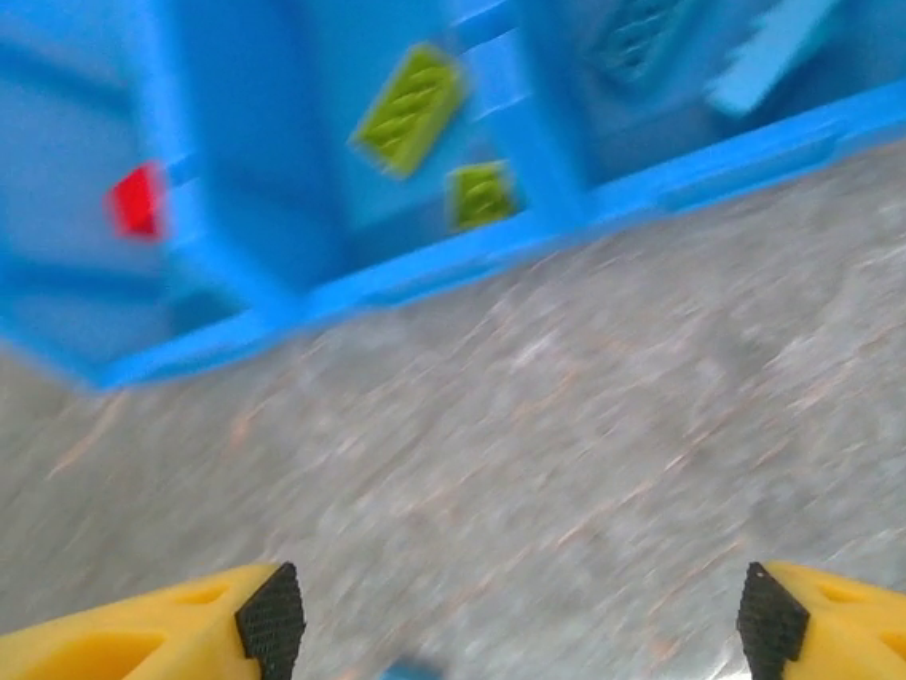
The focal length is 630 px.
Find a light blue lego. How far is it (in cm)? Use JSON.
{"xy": [795, 26], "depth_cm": 26.1}
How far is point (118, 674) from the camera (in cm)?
7.1
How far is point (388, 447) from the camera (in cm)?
36.6
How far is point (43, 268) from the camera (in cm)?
35.2
